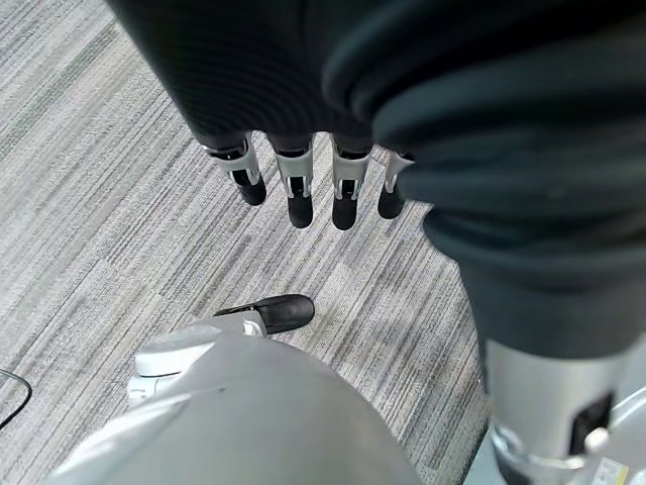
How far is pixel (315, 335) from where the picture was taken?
20.5in
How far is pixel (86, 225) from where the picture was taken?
19.9in
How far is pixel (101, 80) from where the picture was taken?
21.0in
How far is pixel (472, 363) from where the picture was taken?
21.5in
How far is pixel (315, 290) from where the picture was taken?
20.9in
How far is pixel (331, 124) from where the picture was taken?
3.3in
